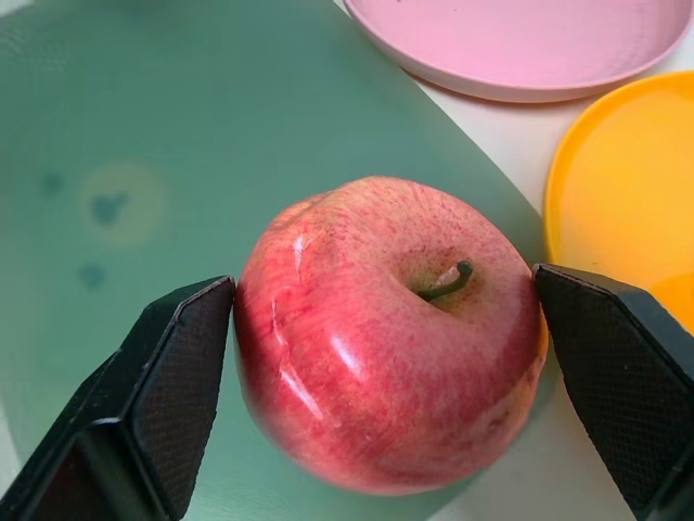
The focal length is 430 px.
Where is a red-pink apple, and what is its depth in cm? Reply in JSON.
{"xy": [380, 337], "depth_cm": 7.8}
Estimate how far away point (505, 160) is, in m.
0.210
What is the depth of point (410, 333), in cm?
8.0
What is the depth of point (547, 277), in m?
0.095
